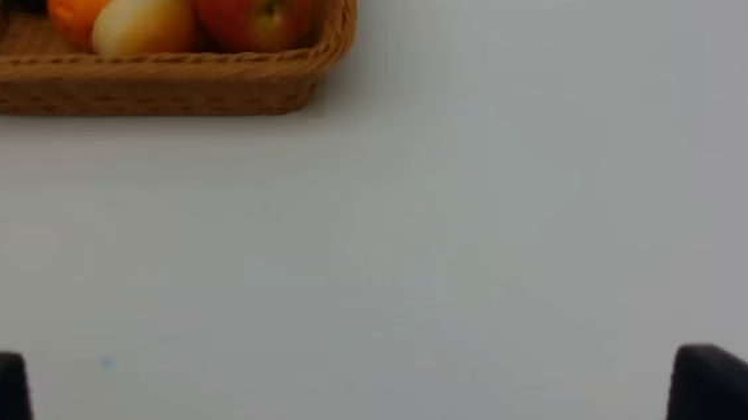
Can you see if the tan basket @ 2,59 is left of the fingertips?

yes

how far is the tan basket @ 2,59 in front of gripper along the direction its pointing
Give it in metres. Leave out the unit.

0.396

